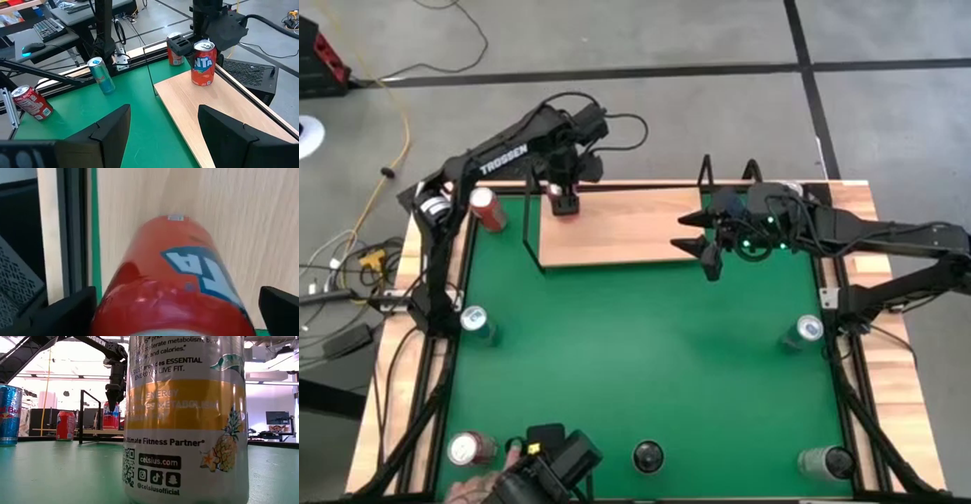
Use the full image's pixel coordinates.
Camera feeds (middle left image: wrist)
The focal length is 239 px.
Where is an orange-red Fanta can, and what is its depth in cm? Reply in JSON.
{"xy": [169, 304], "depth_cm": 6.9}
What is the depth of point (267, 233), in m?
0.153
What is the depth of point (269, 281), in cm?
16.4
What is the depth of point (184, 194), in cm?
15.0
